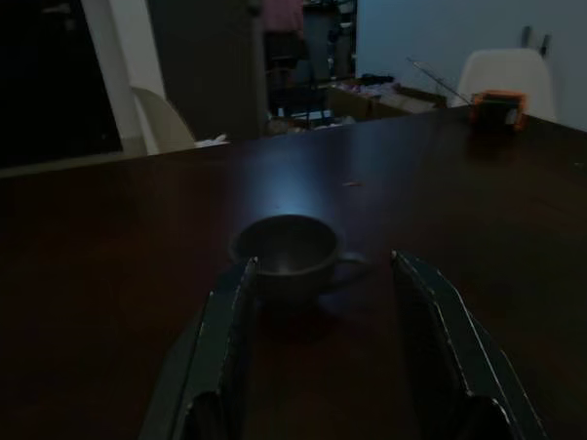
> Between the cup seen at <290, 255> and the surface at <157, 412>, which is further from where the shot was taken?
The cup seen at <290, 255>
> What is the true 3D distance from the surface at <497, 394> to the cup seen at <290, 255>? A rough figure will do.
About 32cm
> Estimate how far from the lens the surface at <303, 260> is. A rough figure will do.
About 38cm
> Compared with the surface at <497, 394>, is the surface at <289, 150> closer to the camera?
No
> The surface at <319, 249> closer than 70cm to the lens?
Yes
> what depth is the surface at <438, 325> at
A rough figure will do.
About 8cm
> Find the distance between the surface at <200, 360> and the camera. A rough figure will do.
About 7cm
